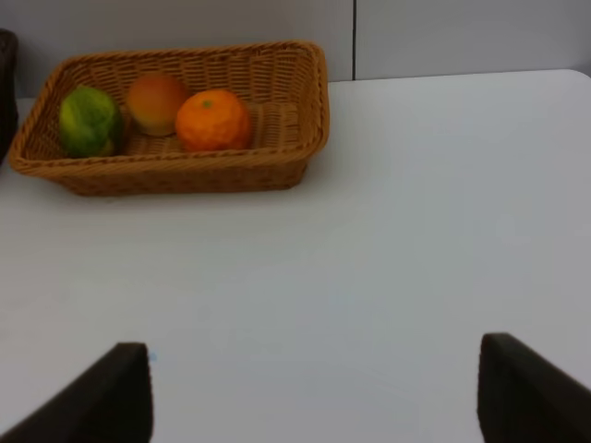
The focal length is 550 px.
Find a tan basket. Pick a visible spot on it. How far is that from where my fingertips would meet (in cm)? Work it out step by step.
Where the fingertips would meet: at (315, 368), depth ≈ 12.0 cm
Tan basket: at (305, 139), depth ≈ 54.0 cm
Ahead = object depth - fingertip depth = 54.0 - 12.0 = 42.0 cm
Right of the fingertips ≈ 0.6 cm
Down from the fingertips ≈ -11.4 cm
Straight-line distance = √(ahead² + right² + down²) = √(42.0² + 0.6² + (-11.4)²) = 43.5 cm
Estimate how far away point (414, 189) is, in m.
0.54
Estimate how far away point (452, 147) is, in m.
0.58
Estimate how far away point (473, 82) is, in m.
0.66
